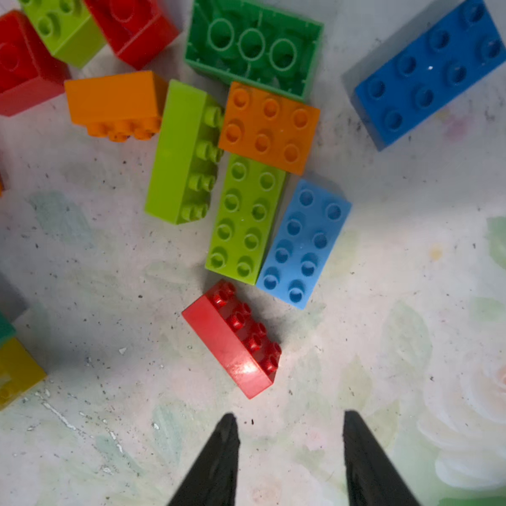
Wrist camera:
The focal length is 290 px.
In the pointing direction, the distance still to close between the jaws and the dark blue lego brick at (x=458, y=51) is 9.9 centimeters.
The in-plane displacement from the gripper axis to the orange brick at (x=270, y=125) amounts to 0.9 centimeters left and 8.0 centimeters up.
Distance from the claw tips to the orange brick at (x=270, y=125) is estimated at 12.8 centimeters.
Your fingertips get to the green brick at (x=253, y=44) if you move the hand 1.7 centimeters left, 11.5 centimeters up and 11.0 centimeters forward.
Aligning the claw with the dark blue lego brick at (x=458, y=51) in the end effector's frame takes 8.1 centimeters right and 11.0 centimeters up.
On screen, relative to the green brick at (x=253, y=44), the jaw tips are lower.
